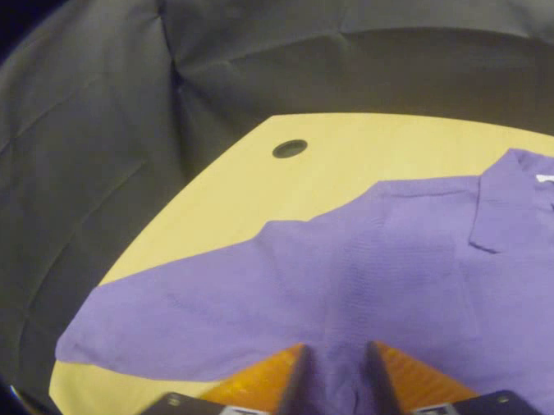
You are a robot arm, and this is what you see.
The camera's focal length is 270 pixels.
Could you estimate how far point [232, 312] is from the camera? about 0.193 meters
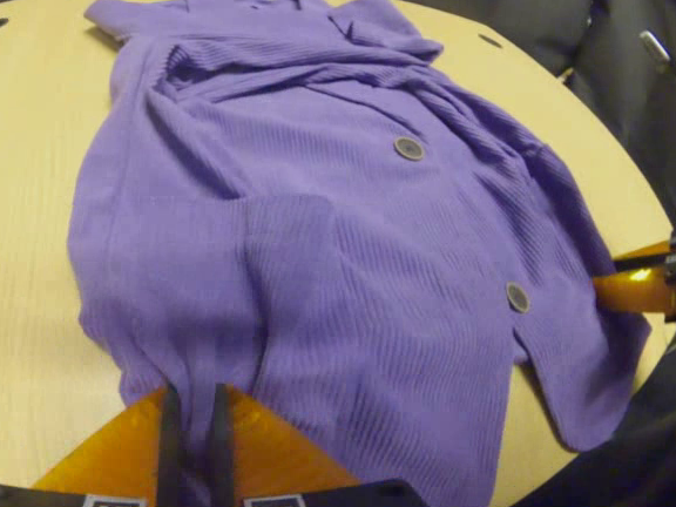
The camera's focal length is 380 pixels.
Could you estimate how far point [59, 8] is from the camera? about 0.327 meters
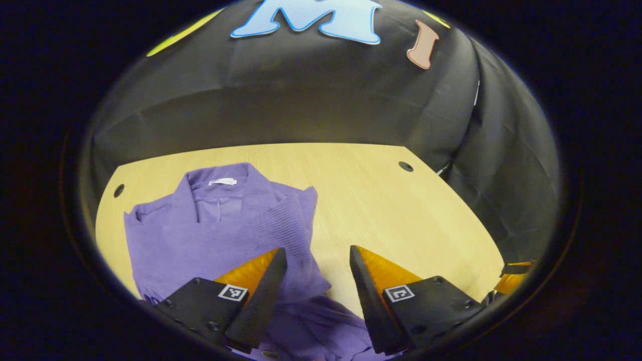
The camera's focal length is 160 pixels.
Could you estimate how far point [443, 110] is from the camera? about 0.487 meters
